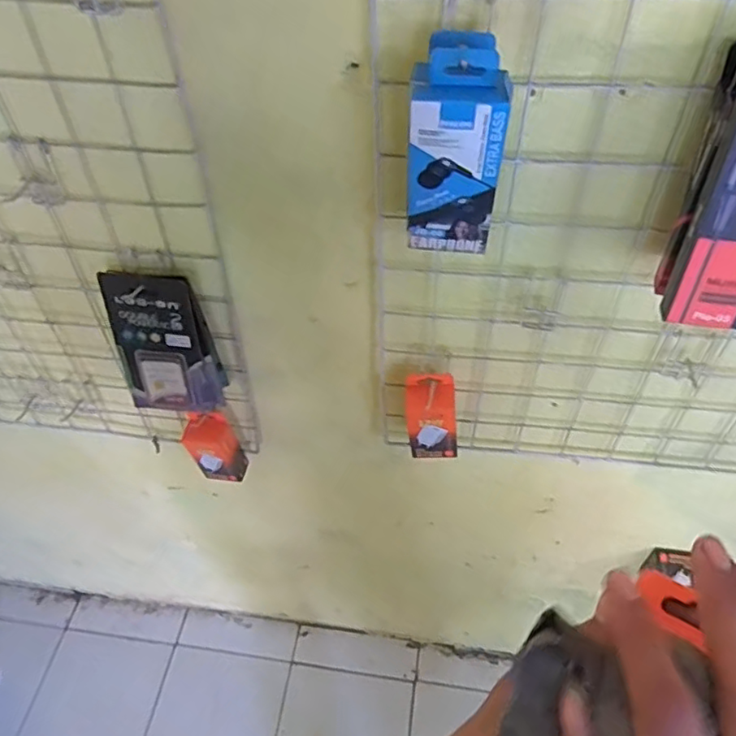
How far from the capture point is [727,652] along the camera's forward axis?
21.1cm

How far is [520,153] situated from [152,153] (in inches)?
12.59

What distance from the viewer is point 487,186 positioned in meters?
0.441

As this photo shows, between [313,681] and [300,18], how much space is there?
53.14 inches

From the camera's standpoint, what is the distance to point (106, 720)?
52.15 inches

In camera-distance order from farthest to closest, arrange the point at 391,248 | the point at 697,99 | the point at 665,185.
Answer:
1. the point at 391,248
2. the point at 665,185
3. the point at 697,99

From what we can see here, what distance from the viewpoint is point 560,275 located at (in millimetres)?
551

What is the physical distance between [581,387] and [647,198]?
232 mm

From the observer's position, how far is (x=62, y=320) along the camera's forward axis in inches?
27.68

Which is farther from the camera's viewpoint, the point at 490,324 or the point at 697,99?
the point at 490,324

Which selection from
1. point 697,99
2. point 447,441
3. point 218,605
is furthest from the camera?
point 218,605

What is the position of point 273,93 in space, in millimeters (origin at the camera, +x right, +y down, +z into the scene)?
(-78, -224, 490)

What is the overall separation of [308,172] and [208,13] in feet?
0.478

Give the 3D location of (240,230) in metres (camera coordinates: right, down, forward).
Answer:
(-0.126, -0.135, 0.585)

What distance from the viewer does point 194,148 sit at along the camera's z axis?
520 millimetres

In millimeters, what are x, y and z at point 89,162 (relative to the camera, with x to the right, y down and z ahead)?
(-250, -185, 533)

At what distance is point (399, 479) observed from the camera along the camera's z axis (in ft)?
2.877

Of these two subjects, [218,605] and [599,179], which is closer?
[599,179]

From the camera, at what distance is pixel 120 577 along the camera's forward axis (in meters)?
1.452

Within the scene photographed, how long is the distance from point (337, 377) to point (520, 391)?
218 mm

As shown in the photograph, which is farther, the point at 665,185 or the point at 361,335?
the point at 361,335

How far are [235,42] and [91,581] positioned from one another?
1395 mm

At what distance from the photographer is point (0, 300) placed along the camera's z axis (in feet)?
2.247
